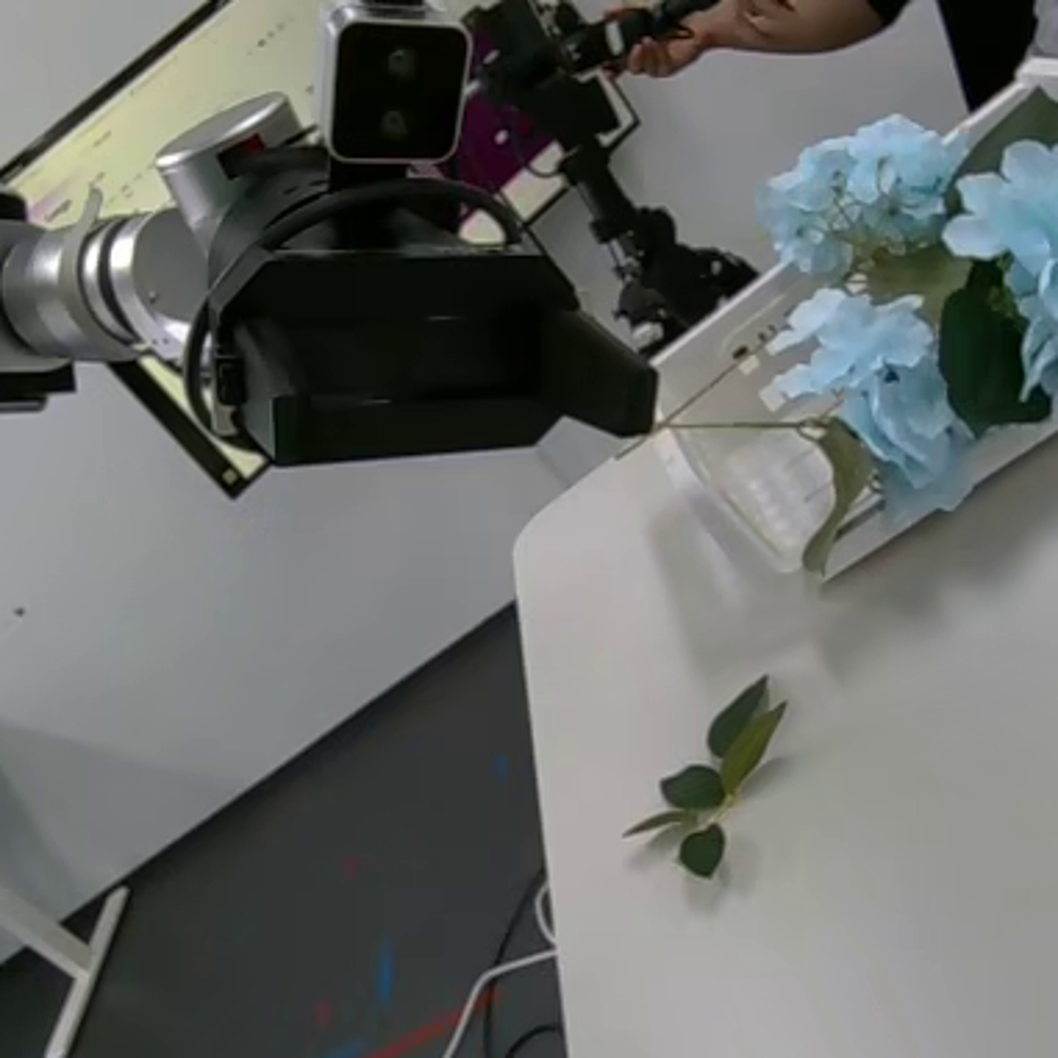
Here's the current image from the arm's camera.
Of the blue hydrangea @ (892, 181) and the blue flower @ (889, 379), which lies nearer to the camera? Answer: the blue flower
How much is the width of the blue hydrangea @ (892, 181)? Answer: 0.085 meters
